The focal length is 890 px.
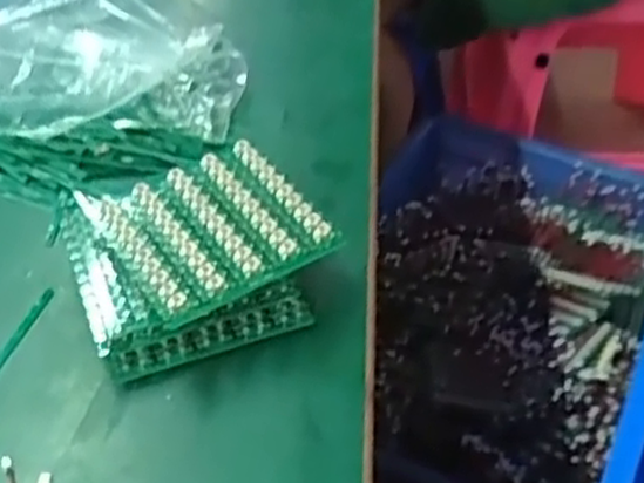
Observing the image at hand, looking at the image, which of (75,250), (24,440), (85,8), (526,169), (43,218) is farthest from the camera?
(526,169)

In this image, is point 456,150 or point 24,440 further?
point 456,150

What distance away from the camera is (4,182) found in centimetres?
45.6

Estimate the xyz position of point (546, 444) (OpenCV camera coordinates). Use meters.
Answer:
(0.216, 0.197, 0.862)

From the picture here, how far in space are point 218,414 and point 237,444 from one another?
17 millimetres

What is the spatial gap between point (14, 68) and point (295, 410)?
265mm

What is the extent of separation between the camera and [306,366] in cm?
38.2

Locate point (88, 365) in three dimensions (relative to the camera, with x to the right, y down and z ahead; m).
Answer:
(-0.101, 0.054, 0.378)

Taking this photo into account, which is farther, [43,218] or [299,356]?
[43,218]

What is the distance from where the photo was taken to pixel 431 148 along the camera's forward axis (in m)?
1.062

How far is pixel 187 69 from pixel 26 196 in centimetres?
11.8

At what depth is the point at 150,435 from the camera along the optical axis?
356 millimetres

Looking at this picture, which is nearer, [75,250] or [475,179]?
[75,250]

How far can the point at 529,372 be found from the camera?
0.837 m

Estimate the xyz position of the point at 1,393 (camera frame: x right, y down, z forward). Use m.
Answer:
(-0.135, 0.064, 0.365)

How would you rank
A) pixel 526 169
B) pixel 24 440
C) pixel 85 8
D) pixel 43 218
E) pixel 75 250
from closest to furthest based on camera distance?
pixel 24 440
pixel 75 250
pixel 43 218
pixel 85 8
pixel 526 169

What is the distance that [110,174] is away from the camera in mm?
461

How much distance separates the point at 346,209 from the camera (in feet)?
1.453

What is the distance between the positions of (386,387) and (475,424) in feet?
0.297

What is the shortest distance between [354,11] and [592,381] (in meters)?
0.502

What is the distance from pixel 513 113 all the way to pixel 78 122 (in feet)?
3.493

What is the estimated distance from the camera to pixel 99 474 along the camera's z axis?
343mm

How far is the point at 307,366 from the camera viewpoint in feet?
1.252
